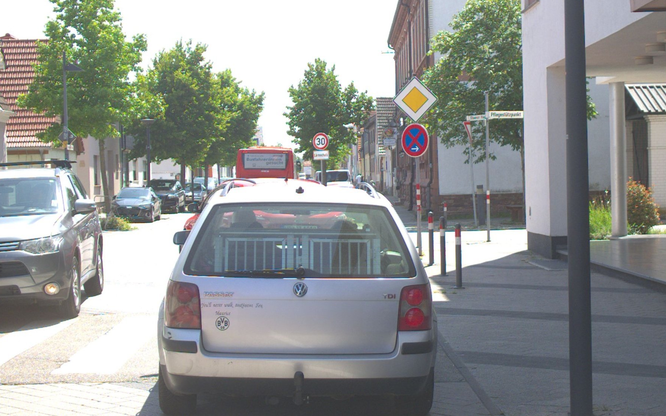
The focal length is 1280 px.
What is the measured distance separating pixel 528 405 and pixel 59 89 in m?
37.0

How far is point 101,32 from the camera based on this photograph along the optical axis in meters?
44.3

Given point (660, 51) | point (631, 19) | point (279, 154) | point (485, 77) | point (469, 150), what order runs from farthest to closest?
point (279, 154) → point (469, 150) → point (485, 77) → point (660, 51) → point (631, 19)

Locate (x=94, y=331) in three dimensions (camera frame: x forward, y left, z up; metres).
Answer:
(12.79, 2.39, -1.23)

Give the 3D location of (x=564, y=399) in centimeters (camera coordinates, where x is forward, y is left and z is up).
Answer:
(841, -152, -125)

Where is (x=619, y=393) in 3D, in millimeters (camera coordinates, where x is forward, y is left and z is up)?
(8631, -1931, -1245)

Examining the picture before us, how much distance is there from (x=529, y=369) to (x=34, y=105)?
37760 millimetres

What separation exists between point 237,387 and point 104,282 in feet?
32.5

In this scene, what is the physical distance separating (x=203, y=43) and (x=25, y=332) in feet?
187

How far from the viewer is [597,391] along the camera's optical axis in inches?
303

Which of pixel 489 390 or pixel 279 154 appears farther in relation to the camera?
pixel 279 154

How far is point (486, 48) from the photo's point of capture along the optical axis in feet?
123

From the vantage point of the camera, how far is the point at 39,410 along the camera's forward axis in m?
8.40

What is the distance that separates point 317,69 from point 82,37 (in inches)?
334

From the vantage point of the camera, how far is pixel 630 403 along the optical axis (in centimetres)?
828

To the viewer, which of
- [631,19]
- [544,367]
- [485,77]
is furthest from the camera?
[485,77]

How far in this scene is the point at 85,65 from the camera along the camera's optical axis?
44.7m

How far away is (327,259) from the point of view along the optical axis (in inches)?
298

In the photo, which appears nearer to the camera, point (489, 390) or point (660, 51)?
point (489, 390)

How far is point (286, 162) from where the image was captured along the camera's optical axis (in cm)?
5470

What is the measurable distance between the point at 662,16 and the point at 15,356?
8.09 m

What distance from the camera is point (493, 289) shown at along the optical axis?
1656 cm

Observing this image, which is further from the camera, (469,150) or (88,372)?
(469,150)
